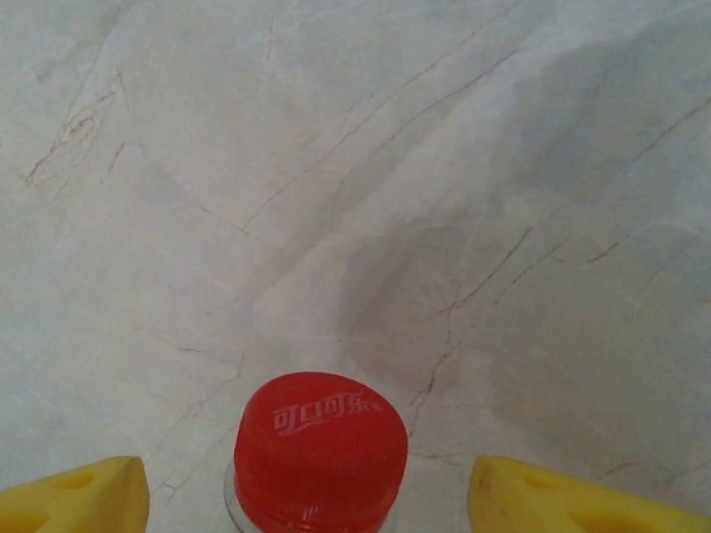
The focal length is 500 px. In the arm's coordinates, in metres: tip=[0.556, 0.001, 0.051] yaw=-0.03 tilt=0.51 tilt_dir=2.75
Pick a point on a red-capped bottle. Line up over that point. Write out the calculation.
Red-capped bottle: at (313, 477)
Going straight down, the gripper lands at: (308, 483)
Offset right in the image ≈ 0.008 m
Offset up in the image ≈ 0.011 m
Image right, in the arm's axes = (cos(yaw), sin(yaw)) = (cos(-0.03), sin(-0.03)) = (1.000, -0.030)
Image up, in the arm's axes = (-sin(yaw), cos(yaw)) = (0.030, 1.000)
Move = offset right × image right + offset up × image up = 0.008 × (1.000, -0.030) + 0.011 × (0.030, 1.000) = (0.008, 0.011) m
New position = tip + move = (0.556, 0.001) + (0.008, 0.011) = (0.564, 0.012) m
Distance to move = √(0.008² + 0.011²) = 0.014 m
Lined up before moving (within 0.02 m)? 0.014 < 0.02, so yes
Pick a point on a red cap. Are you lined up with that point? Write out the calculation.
Red cap: at (321, 442)
Going straight down, the gripper lands at: (308, 483)
Offset right in the image ≈ 0.007 m
Offset up in the image ≈ 0.014 m
Image right, in the arm's axes = (cos(yaw), sin(yaw)) = (cos(-0.03), sin(-0.03)) = (1.000, -0.030)
Image up, in the arm's axes = (-sin(yaw), cos(yaw)) = (0.030, 1.000)
Move = offset right × image right + offset up × image up = 0.007 × (1.000, -0.030) + 0.014 × (0.030, 1.000) = (0.007, 0.014) m
New position = tip + move = (0.556, 0.001) + (0.007, 0.014) = (0.563, 0.015) m
Distance to move = √(0.007² + 0.014²) = 0.016 m
Lined up (within 0.02 m)? 0.016 < 0.02, so yes
